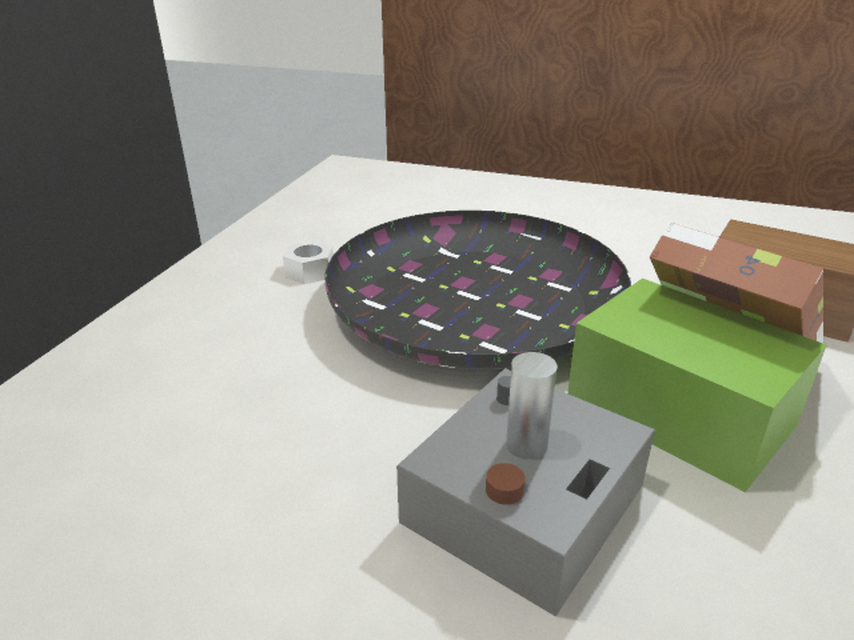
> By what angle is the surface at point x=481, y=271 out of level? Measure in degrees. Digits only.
0
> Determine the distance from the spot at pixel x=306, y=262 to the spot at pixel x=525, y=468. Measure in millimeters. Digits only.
303
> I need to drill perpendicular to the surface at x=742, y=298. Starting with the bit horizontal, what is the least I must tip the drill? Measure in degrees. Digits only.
41
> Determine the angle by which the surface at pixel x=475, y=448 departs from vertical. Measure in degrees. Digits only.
90
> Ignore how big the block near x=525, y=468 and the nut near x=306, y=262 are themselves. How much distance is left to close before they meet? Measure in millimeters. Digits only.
228
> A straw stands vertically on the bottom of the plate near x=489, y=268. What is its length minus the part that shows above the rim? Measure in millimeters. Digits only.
28
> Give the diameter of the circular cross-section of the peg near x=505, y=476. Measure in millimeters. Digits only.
18
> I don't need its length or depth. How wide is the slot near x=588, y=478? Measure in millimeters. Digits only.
11
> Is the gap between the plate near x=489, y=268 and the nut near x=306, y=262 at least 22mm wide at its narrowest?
no
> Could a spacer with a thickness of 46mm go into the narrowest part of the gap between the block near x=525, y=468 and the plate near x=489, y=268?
no
